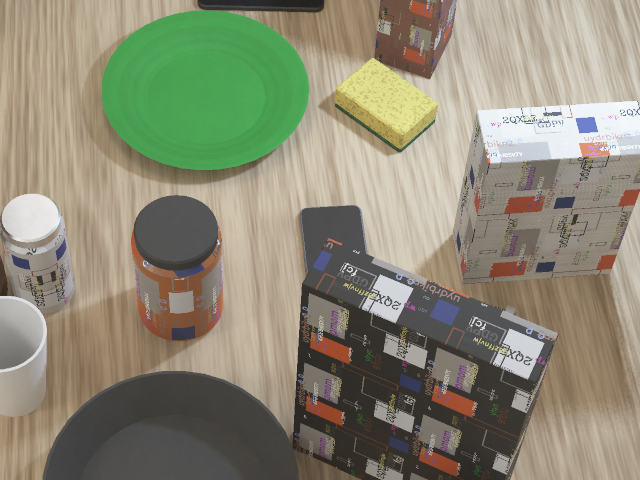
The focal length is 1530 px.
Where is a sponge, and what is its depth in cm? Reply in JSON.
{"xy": [386, 104], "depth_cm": 171.4}
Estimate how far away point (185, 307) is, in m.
1.511
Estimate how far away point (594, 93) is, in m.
1.781
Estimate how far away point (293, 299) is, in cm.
160.5
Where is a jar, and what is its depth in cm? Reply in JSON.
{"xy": [178, 267], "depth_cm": 145.7}
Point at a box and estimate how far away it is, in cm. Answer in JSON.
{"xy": [410, 374], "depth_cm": 129.3}
